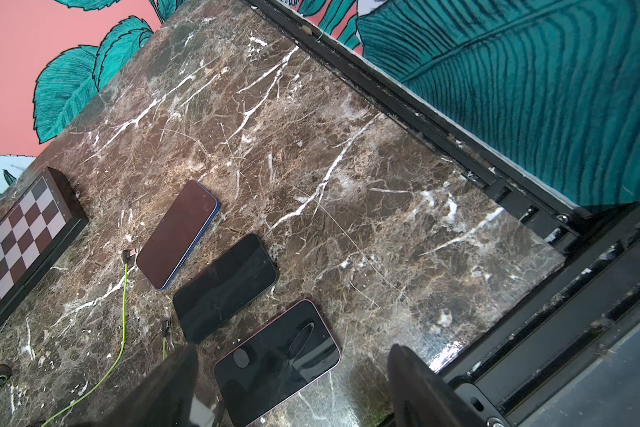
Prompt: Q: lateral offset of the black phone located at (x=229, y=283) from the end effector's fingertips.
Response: The sideways correction needed to align the end effector with the black phone located at (x=229, y=283) is 3.1 in to the left.

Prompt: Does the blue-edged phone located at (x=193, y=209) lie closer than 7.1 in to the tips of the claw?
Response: No

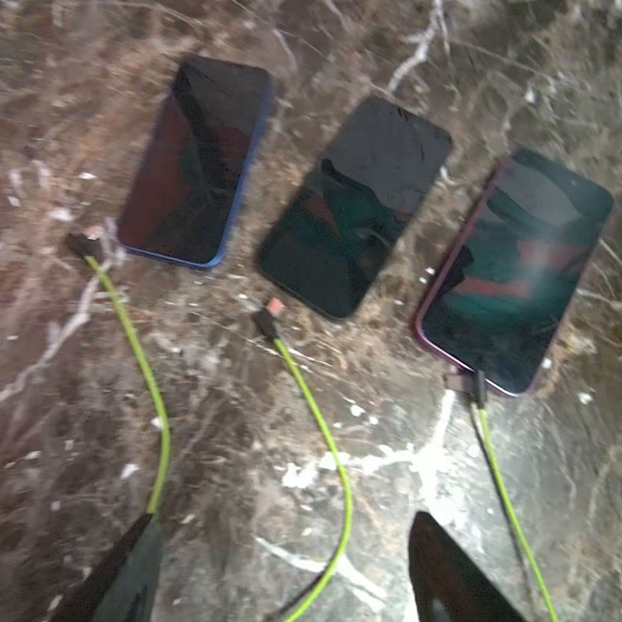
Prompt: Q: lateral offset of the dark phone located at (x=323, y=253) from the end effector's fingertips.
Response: The sideways correction needed to align the end effector with the dark phone located at (x=323, y=253) is 1.0 in to the right.

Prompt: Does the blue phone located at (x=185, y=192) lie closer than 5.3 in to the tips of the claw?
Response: No

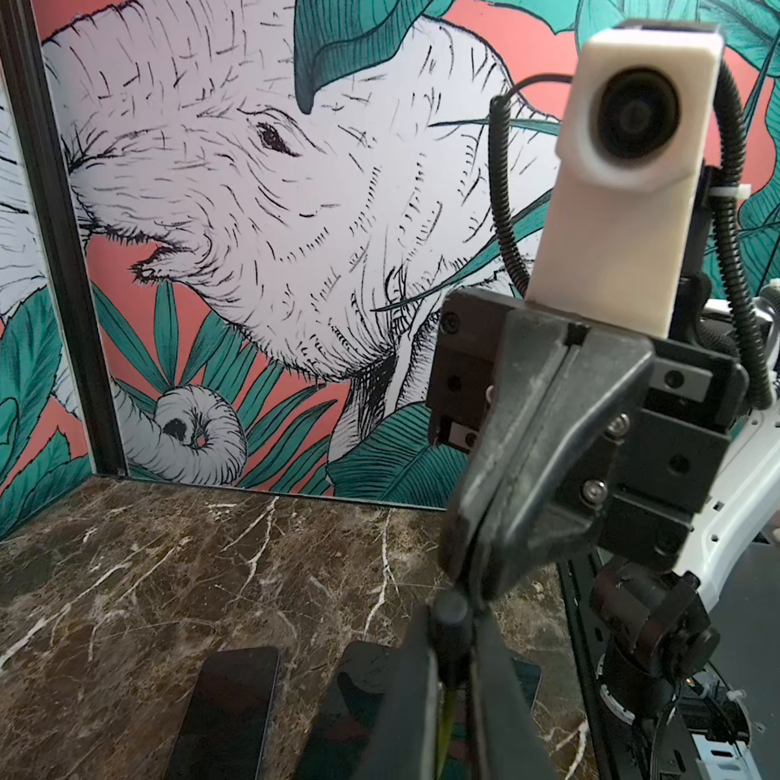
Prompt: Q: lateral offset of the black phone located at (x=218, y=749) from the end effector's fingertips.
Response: The sideways correction needed to align the end effector with the black phone located at (x=218, y=749) is 7.5 in to the left.

